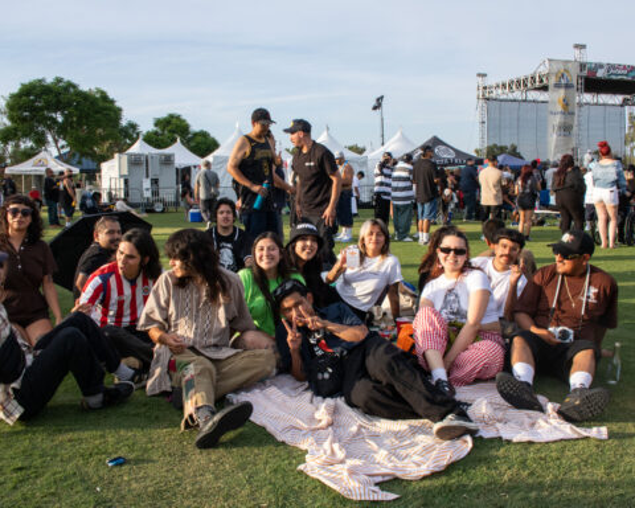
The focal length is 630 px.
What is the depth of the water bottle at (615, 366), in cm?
451.6
